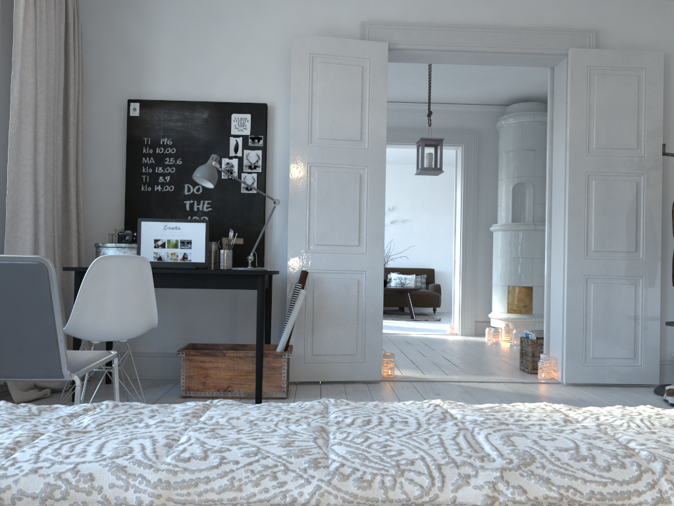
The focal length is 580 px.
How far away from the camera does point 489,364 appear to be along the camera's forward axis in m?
4.95

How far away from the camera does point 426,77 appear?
20.1ft

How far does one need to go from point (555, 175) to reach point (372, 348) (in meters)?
1.86

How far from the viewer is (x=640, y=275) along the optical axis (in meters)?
4.06

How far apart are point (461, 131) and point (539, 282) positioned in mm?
2058

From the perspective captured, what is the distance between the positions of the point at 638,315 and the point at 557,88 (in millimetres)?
1727

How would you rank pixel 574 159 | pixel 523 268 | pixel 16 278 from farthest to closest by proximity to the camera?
pixel 523 268 → pixel 574 159 → pixel 16 278

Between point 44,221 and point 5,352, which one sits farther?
point 44,221

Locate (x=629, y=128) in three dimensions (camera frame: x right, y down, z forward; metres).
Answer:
(2.04, -0.94, 4.07)

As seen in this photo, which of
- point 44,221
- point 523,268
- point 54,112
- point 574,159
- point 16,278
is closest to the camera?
point 16,278

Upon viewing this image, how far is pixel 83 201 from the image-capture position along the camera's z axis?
389cm

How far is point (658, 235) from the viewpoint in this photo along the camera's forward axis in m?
4.07

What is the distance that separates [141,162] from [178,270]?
1113mm

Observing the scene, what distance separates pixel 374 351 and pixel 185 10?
2.70 m

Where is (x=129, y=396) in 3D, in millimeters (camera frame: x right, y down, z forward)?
(-1222, 786, 3446)

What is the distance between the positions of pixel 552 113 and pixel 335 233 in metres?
1.94

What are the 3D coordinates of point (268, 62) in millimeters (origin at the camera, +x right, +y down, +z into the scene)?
(-480, -1401, 4075)

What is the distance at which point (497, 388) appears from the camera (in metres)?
3.92

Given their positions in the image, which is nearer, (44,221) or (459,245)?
(44,221)

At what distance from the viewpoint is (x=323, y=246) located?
3942mm

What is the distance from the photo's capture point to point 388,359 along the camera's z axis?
13.7 ft

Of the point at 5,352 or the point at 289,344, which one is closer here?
the point at 5,352

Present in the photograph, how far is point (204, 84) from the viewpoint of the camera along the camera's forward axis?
4057mm
